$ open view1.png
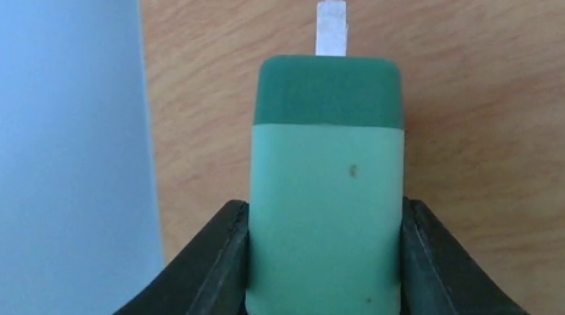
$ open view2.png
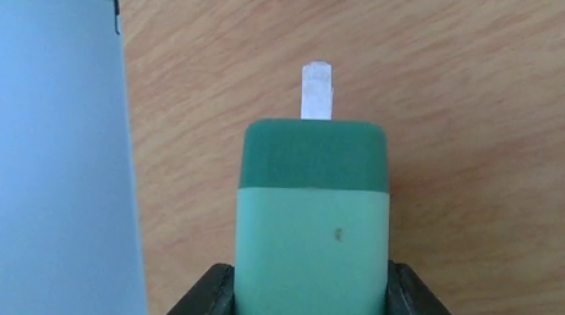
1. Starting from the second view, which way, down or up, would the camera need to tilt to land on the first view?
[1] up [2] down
[2] down
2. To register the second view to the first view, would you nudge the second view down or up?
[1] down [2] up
[2] up
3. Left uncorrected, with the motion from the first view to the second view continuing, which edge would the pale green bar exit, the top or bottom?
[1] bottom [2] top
[1] bottom
